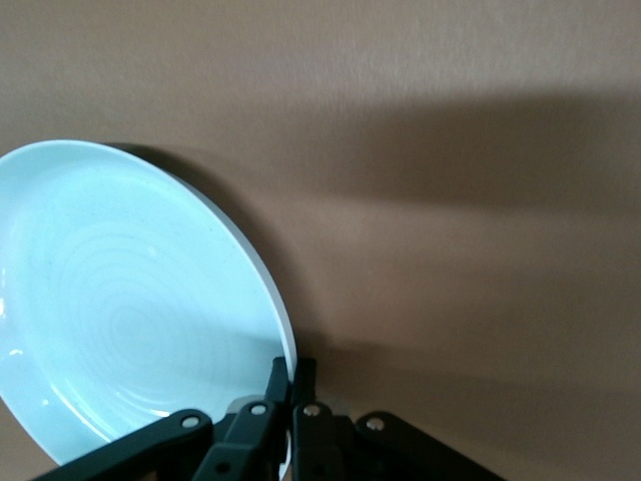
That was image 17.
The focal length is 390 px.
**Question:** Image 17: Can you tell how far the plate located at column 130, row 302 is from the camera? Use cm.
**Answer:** Approximately 18.0 cm.

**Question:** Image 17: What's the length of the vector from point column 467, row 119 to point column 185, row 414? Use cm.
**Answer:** Approximately 12.0 cm.

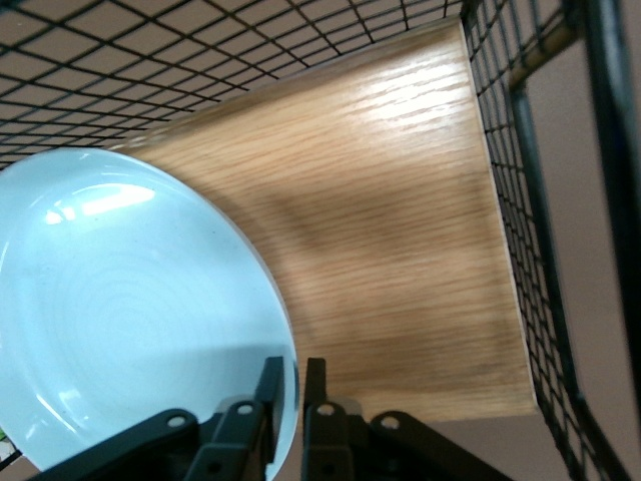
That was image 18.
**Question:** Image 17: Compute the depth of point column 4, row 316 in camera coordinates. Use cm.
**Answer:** Approximately 20.1 cm.

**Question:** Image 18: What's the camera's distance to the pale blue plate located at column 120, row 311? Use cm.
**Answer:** Approximately 18.5 cm.

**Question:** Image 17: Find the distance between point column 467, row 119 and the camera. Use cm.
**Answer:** Approximately 11.5 cm.

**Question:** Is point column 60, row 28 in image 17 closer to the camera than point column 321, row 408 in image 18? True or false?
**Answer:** False.

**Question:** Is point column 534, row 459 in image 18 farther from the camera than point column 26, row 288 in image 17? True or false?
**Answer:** True.

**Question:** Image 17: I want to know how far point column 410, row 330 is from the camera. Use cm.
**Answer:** Approximately 14.1 cm.

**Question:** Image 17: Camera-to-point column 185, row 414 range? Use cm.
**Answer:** Approximately 11.3 cm.

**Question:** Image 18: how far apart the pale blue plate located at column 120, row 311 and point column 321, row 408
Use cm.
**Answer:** Approximately 11.8 cm.

